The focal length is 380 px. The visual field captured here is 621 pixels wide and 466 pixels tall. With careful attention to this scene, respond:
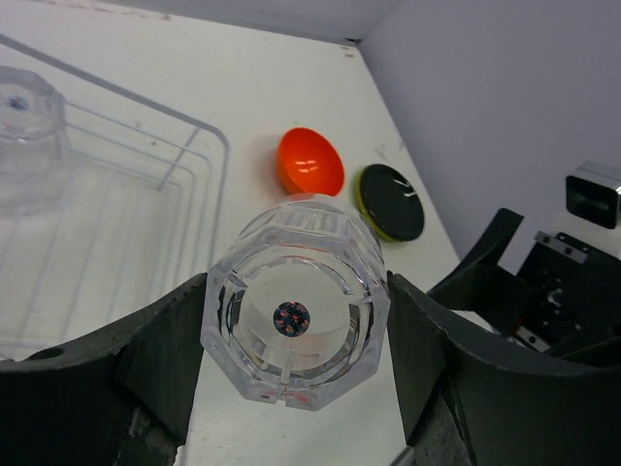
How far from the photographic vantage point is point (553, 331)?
0.974 ft

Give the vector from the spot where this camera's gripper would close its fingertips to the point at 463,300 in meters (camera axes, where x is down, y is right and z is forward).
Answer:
(0.034, 0.141, 0.192)

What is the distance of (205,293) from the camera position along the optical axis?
12.7cm

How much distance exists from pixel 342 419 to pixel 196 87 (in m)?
0.486

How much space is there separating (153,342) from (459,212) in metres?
0.798

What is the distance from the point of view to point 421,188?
0.790 metres

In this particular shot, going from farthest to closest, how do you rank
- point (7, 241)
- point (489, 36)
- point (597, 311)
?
point (489, 36) → point (7, 241) → point (597, 311)

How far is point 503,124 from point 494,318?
0.508 meters

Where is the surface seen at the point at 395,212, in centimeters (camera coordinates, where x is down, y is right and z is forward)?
(-4.2, 13.9, 67.0)

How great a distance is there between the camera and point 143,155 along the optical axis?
17.41 inches

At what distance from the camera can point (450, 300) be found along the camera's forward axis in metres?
0.335

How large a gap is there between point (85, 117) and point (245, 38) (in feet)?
1.038

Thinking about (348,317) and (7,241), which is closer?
(348,317)

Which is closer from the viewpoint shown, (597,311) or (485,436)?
(485,436)

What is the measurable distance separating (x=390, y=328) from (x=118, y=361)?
0.086m

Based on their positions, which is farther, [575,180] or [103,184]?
[103,184]

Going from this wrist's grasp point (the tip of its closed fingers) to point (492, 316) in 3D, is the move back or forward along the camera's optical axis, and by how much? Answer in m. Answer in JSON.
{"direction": "forward", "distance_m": 0.191}

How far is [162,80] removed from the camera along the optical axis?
496mm

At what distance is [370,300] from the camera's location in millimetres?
128

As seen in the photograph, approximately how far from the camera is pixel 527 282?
0.324 m

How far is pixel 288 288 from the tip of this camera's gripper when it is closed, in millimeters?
20

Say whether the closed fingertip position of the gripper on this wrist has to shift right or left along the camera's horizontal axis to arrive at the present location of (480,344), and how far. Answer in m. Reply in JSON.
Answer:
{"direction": "right", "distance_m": 0.043}

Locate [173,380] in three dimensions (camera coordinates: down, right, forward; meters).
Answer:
(0.038, -0.038, 0.099)

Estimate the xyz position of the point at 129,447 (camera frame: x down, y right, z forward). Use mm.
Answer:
(44, -39, 78)

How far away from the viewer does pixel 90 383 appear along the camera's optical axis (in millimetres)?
62

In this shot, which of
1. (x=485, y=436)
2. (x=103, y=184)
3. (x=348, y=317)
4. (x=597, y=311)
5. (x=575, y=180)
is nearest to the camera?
(x=485, y=436)

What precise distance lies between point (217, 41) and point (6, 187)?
373 millimetres
